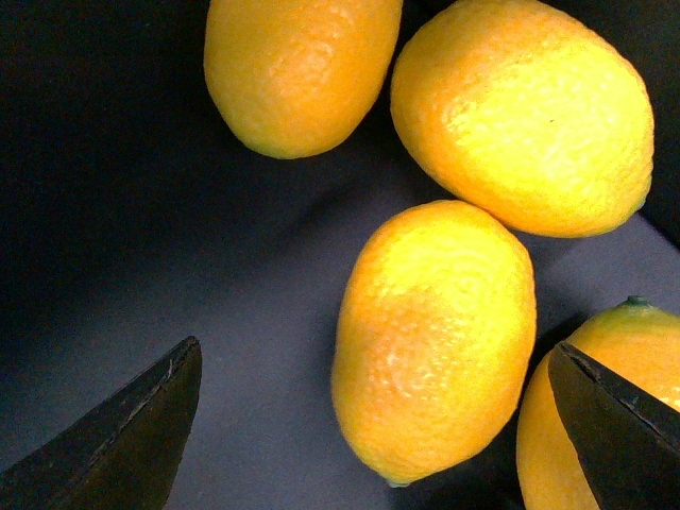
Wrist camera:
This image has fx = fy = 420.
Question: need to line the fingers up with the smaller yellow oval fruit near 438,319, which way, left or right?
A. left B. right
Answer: B

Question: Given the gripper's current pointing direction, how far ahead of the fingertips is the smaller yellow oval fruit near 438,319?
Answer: 0.6 cm.

